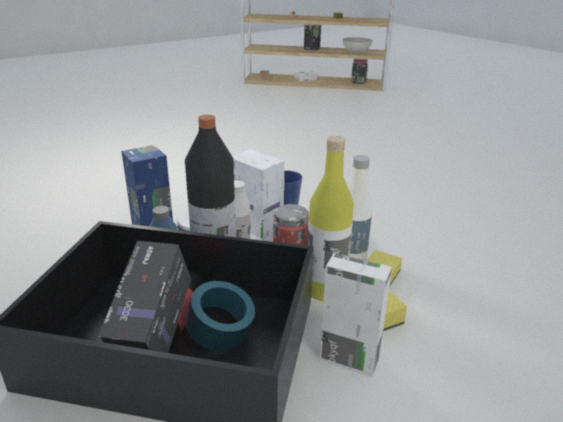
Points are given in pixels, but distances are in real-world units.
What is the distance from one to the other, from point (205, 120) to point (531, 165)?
1077mm

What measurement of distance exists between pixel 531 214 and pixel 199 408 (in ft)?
3.100

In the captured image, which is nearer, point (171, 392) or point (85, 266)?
point (171, 392)

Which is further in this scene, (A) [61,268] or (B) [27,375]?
(A) [61,268]

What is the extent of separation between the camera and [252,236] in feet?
3.708

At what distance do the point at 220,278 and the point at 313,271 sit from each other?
171 millimetres

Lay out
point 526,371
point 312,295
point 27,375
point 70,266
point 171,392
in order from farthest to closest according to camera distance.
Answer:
point 312,295 > point 70,266 > point 526,371 > point 27,375 > point 171,392

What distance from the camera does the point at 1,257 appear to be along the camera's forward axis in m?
1.046

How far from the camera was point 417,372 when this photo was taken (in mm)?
785

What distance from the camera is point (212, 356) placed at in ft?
2.636

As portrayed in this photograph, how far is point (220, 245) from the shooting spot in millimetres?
902

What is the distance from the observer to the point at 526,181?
4.610ft

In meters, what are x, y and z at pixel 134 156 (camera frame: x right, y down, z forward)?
(-0.294, -0.109, 1.019)

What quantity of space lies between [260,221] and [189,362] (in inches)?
19.69

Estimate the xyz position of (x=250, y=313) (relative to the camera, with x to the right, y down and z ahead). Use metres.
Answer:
(-0.050, 0.164, 0.817)

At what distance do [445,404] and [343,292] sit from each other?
0.715 ft

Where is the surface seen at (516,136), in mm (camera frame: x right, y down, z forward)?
(792, -251, 1723)

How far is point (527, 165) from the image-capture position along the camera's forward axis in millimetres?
1505

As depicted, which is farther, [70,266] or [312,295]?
[312,295]

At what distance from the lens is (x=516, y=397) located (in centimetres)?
74.4

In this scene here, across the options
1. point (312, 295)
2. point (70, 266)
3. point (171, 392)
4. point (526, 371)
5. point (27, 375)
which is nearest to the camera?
point (171, 392)

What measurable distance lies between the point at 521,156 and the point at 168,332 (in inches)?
50.01

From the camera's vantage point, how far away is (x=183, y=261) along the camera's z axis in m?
0.783
